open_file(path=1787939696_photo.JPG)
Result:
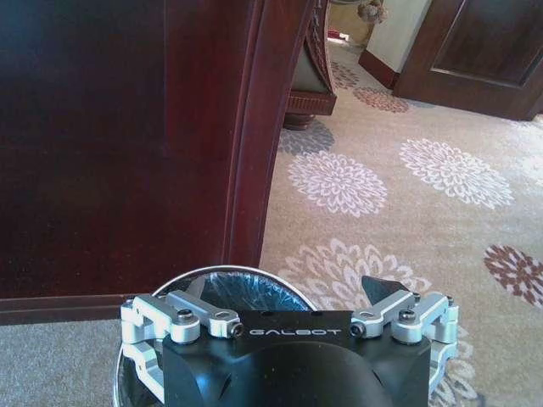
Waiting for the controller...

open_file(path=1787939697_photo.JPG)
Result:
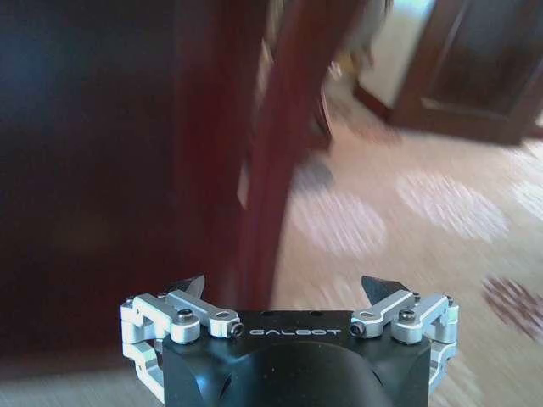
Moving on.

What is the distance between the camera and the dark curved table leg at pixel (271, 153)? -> approx. 0.454 meters
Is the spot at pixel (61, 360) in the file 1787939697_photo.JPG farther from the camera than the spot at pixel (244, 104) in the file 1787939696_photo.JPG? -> yep
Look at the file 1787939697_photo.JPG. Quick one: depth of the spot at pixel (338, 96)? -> approx. 2.132 meters
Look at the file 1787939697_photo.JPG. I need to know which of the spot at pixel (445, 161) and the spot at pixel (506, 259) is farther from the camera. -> the spot at pixel (445, 161)
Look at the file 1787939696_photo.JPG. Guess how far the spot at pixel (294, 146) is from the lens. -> approx. 1.168 meters
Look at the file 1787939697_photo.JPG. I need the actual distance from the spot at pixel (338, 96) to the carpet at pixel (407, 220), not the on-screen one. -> approx. 1.241 meters
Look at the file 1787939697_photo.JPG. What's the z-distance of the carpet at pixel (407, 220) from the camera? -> approx. 1.150 meters
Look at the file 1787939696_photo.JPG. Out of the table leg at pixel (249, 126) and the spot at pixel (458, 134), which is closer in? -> the table leg at pixel (249, 126)
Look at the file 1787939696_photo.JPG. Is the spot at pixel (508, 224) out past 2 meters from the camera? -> nope
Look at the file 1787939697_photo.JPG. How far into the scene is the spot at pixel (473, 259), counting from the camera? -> approx. 1.045 meters
